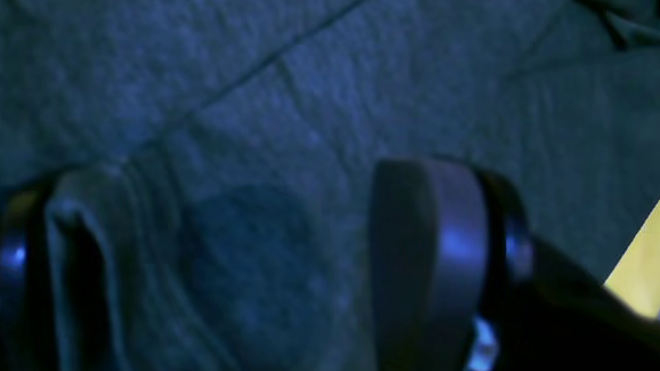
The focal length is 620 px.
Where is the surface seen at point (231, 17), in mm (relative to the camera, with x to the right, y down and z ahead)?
(-22, -36, 136)

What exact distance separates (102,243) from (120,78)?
0.123 feet

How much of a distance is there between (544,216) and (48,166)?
210 millimetres

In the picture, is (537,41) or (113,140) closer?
(113,140)

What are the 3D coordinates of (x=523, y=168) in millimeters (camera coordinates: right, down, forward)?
(72, -6, 248)

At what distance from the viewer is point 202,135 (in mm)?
129

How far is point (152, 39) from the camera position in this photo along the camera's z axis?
4.75 inches

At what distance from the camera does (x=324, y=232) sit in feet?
0.499

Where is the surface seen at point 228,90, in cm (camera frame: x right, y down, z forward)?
(-2.2, -2.0, 13.5)

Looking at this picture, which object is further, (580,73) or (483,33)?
(580,73)

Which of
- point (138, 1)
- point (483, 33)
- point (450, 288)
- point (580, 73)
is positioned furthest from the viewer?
point (580, 73)

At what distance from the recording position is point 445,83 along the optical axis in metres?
0.199

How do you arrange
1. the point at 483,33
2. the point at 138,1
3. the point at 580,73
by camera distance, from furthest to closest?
the point at 580,73 > the point at 483,33 > the point at 138,1

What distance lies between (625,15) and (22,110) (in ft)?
0.996

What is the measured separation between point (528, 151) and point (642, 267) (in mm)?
172

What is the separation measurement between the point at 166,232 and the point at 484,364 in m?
0.065

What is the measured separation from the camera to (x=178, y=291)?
121 mm

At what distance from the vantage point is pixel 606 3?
309 mm

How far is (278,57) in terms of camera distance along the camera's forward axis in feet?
0.475

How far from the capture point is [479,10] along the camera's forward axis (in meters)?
0.209

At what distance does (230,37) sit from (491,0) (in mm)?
112

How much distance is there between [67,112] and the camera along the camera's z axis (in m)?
0.107

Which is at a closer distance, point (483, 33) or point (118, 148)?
point (118, 148)
